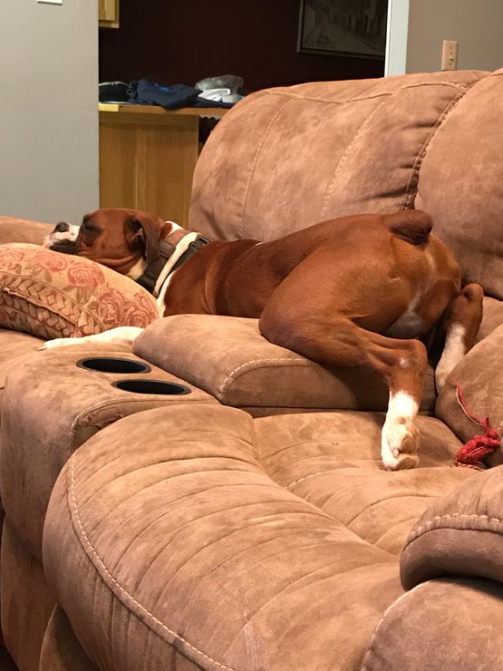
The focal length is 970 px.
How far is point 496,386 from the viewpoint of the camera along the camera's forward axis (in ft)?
6.56

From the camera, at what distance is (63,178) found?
4.97 metres

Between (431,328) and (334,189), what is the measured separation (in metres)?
0.59

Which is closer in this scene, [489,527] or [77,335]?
[489,527]

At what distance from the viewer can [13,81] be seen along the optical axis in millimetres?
4738

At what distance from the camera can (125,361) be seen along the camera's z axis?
2164 mm

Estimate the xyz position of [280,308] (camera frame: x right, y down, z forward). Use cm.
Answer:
(7, -6, 222)

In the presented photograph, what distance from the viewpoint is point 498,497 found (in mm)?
923

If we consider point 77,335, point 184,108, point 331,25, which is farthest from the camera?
point 331,25

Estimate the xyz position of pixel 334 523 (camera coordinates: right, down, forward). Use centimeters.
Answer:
(12, 28, 143)

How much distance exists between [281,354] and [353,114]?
40.5 inches

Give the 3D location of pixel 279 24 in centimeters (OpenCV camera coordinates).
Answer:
(22, -243, 761)

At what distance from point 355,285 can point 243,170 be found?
1085mm

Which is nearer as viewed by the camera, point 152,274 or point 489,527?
point 489,527

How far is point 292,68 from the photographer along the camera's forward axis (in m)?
7.73

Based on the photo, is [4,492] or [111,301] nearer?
[4,492]

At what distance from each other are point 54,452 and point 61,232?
1.68m

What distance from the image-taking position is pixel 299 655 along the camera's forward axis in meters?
1.03

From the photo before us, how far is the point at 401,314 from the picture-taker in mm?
2239

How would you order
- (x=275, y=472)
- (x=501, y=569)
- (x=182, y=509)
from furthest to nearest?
(x=275, y=472), (x=182, y=509), (x=501, y=569)

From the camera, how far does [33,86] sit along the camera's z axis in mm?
4805

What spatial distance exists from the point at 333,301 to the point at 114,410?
2.01 ft

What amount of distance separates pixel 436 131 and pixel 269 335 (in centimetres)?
76
